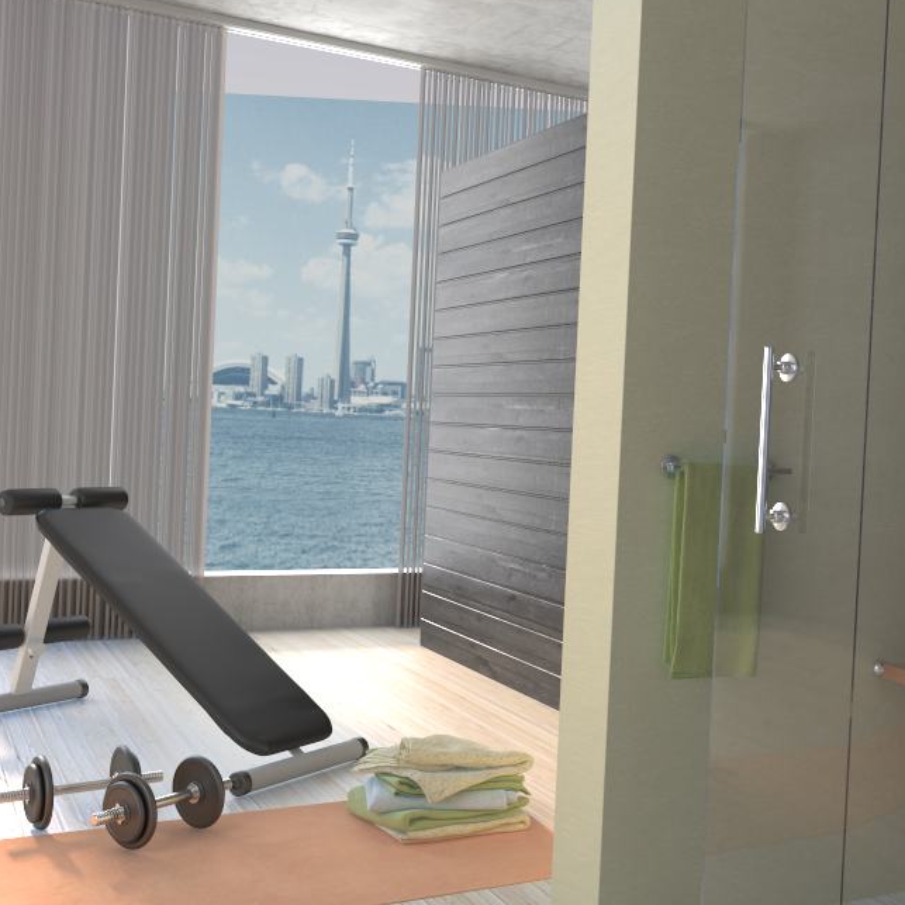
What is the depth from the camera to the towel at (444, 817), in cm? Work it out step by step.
Opposite edges: (348, 793), (517, 816)
True span across the line of sight: about 43.8 cm
Apparent span = sqrt((517 - 348)^2 + (816 - 793)^2) = 171 px
Focal length: about 1250 px
Depth = focal length * true span / apparent span = 1250 * 43.8 / 171 = 320.2 cm
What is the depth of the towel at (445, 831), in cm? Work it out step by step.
Opposite edges: (391, 836), (530, 819)
True span across the line of sight: about 36.0 cm
Apparent span = sqrt((530 - 391)^2 + (836 - 819)^2) = 140 px
Depth = focal length * true span / apparent span = 1250 * 36.0 / 140 = 321.4 cm
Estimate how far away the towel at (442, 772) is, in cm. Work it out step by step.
Opposite edges: (353, 770), (532, 760)
True span across the line of sight: about 46.3 cm
Apparent span = sqrt((532 - 353)^2 + (770 - 760)^2) = 179 px
Depth = focal length * true span / apparent span = 1250 * 46.3 / 179 = 323.3 cm
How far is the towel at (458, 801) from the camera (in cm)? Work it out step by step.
Opposite edges: (363, 782), (516, 800)
True span across the line of sight: about 39.8 cm
Apparent span = sqrt((516 - 363)^2 + (800 - 782)^2) = 154 px
Depth = focal length * true span / apparent span = 1250 * 39.8 / 154 = 323.1 cm
